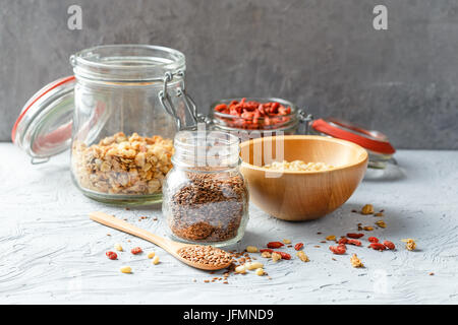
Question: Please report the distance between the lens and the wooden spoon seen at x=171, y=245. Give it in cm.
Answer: 83.5

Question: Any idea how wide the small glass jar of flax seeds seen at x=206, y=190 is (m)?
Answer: 0.074

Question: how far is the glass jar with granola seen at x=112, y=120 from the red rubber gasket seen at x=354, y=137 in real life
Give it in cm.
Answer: 26.3

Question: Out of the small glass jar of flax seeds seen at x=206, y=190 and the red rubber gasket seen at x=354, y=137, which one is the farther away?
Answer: red rubber gasket

